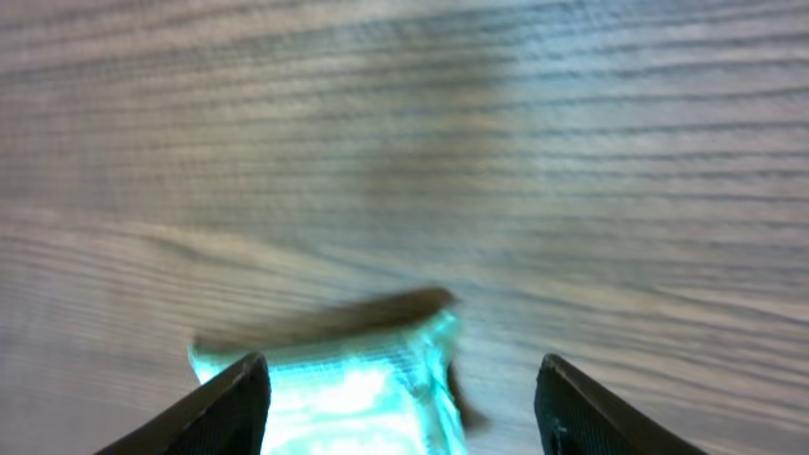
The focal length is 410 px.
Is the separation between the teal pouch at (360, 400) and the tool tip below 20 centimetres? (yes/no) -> Yes.
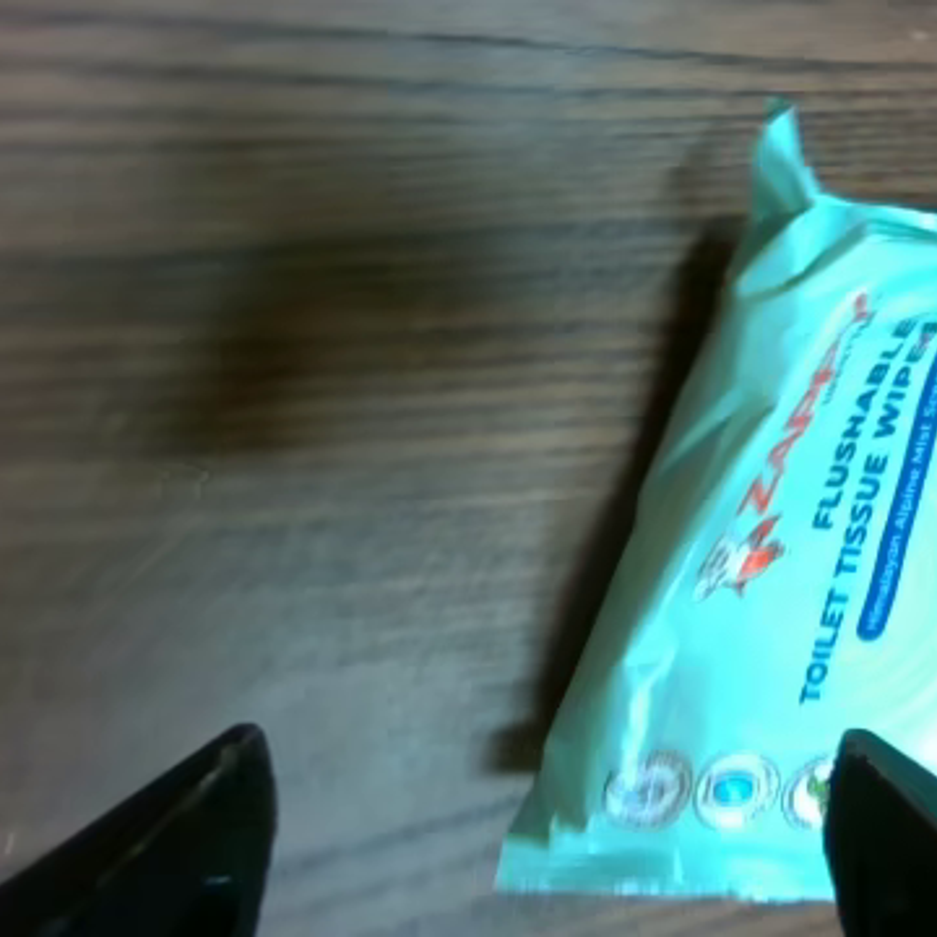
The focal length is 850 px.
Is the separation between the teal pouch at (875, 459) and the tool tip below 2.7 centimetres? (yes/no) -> No.
